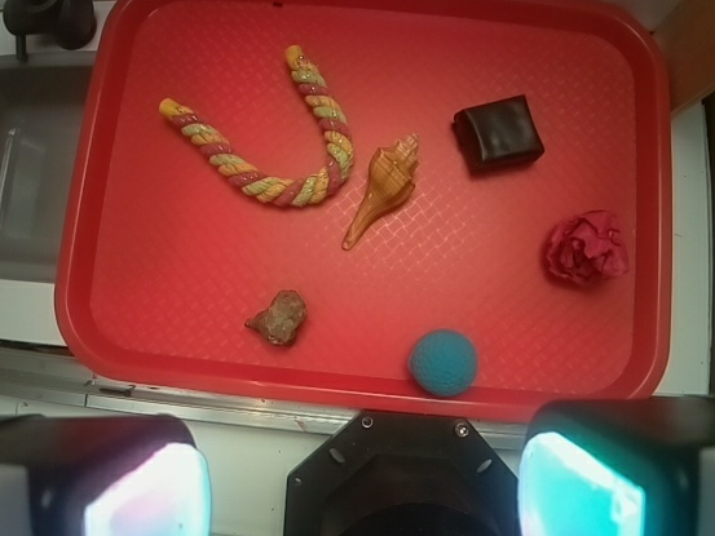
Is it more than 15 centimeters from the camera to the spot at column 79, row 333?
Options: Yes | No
Yes
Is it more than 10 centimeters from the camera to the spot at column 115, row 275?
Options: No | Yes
Yes
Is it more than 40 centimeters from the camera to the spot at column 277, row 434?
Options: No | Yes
No
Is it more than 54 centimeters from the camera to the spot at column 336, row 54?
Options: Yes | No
No
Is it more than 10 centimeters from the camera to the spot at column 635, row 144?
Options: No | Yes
Yes
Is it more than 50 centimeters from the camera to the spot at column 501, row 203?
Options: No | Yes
No
